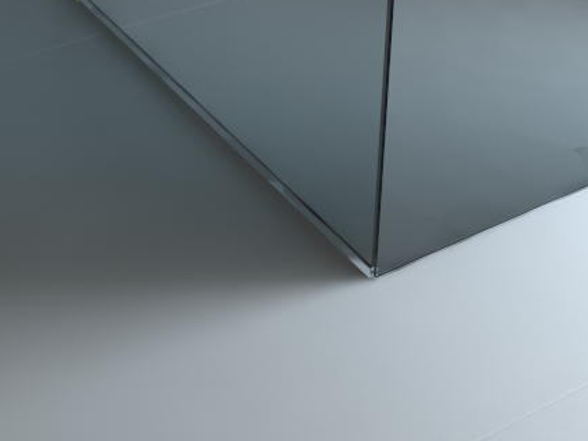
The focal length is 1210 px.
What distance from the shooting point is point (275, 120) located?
2254 millimetres

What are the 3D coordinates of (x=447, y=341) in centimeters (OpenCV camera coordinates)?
(24, 19, 204)

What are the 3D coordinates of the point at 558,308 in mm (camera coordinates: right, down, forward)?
(433, 139, 2106)

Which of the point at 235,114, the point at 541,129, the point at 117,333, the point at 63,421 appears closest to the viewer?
the point at 63,421

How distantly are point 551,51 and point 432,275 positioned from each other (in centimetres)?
43

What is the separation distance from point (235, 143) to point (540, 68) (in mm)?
639

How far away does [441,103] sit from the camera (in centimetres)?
199

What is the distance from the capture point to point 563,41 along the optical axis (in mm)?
2087

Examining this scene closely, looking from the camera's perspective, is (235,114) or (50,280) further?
(235,114)

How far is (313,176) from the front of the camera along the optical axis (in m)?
2.20

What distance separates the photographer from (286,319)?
6.77 ft

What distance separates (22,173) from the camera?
7.73 feet

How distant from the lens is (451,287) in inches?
84.1

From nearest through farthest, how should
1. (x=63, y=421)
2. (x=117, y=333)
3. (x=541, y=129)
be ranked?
(x=63, y=421) < (x=117, y=333) < (x=541, y=129)

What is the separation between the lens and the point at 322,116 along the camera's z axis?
2.10 metres

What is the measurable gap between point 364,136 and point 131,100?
73 centimetres

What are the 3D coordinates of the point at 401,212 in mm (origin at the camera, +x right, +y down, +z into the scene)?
(179, -16, 2086)

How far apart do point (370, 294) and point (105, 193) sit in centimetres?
55

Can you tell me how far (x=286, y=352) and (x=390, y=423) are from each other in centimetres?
21

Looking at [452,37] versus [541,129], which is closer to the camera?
[452,37]

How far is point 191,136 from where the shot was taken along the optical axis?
2468mm

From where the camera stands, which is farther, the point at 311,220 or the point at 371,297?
the point at 311,220

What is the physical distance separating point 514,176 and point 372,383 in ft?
1.62
